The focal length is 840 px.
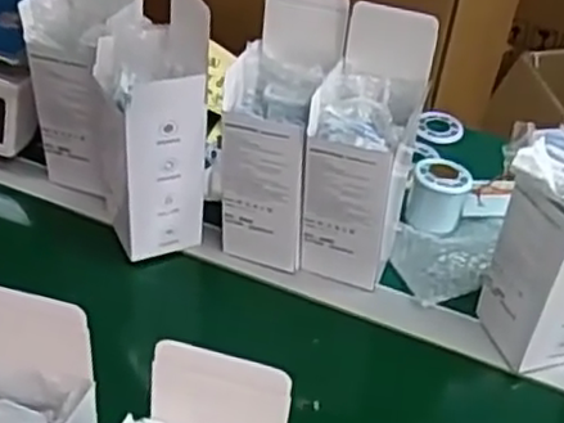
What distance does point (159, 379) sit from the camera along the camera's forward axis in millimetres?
418

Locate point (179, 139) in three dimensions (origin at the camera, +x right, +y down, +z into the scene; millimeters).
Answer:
(-86, -60, 703)

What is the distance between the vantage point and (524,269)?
0.67 meters

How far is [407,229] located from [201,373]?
44.3 centimetres

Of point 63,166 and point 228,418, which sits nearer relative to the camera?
point 228,418

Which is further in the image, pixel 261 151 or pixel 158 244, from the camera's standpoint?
pixel 158 244

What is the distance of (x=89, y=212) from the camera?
2.735 ft

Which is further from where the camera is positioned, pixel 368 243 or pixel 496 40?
pixel 496 40

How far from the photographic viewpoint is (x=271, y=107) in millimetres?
712

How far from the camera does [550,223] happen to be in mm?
632

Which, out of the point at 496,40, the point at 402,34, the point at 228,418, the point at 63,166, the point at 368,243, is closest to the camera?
the point at 228,418

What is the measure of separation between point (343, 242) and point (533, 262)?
166mm

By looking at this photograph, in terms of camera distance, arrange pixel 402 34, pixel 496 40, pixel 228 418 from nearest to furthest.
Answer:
pixel 228 418 → pixel 402 34 → pixel 496 40

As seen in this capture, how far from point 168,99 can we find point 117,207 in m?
0.16

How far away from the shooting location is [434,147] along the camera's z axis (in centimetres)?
94.4

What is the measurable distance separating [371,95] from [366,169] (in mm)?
60

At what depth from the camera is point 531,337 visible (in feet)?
2.25

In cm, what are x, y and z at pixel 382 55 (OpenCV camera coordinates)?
(8.0, -12.5, 67.9)

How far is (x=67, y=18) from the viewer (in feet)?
2.48

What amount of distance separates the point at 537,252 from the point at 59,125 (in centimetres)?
44.6

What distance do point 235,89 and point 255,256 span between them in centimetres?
17.0

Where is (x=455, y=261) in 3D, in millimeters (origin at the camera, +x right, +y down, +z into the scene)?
(158, 46, 768)

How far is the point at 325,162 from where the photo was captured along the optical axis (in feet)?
2.27
